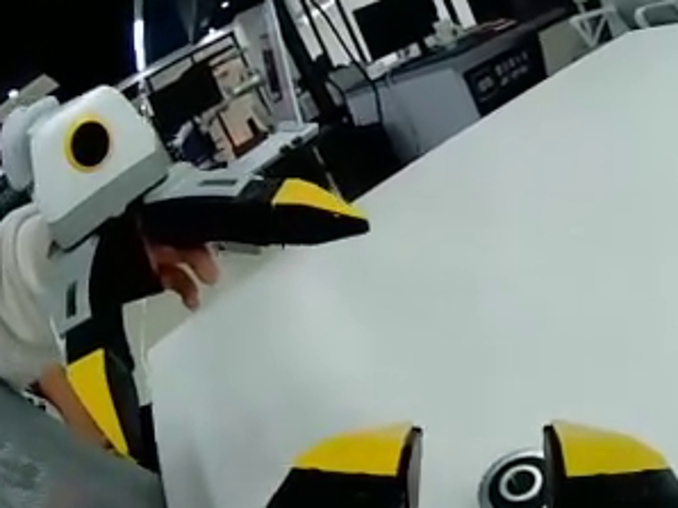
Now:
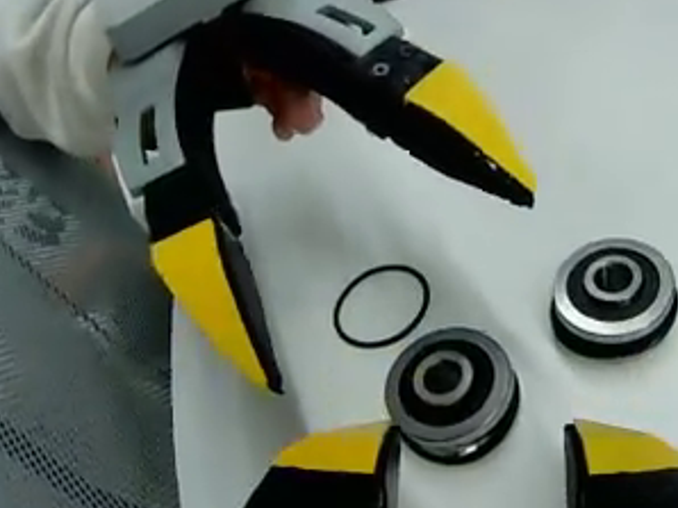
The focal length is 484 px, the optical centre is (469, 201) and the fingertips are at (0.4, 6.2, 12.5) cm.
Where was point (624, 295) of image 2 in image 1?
[531, 494]
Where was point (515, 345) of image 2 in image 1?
out of view
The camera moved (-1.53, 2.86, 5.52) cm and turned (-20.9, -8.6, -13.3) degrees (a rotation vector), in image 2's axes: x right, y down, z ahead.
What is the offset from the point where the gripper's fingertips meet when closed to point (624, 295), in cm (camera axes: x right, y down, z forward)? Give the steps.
Match in image 1: (531, 494)
Lens distortion: too large to triangulate
Estimated depth ~ 14.3 cm
Right of the camera ~ 4.8 cm
Down from the camera ~ 2.9 cm
Offset = (right, down, depth) - fingertips = (4.8, 2.9, 14.3) - (0.4, 6.2, 12.5) = (4.4, -3.3, 1.8) cm
Would closing now pinch that exact spot? no
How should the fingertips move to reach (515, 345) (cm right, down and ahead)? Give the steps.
Match in image 1: out of view, so can't triangulate
Estimated depth ~ 16.4 cm
Right of the camera = (x - centre x) * depth / focal length = (515 - 469) * 16.4 / 484 = 1.6 cm
Down from the camera = (y - centre y) * depth / focal length = (345 - 201) * 16.4 / 484 = 4.9 cm
Offset = (right, down, depth) - fingertips = (1.6, 4.9, 16.4) - (0.4, 6.2, 12.5) = (1.2, -1.3, 3.9) cm
Would closing now pinch that exact spot? no
